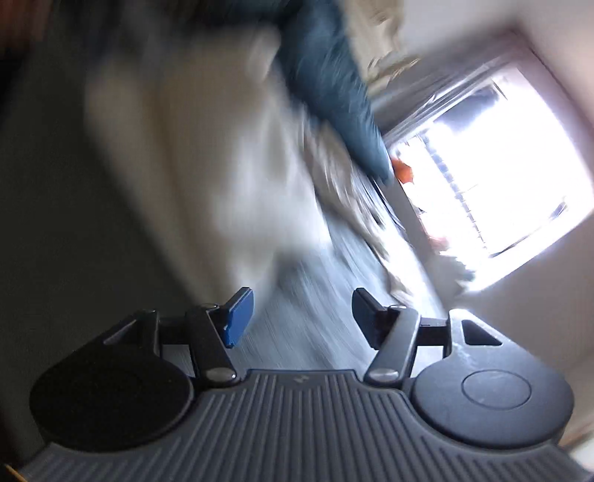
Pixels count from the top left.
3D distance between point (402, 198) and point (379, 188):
2.5 ft.
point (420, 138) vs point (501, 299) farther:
Point (420, 138).
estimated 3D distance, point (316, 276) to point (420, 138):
8.6 ft.
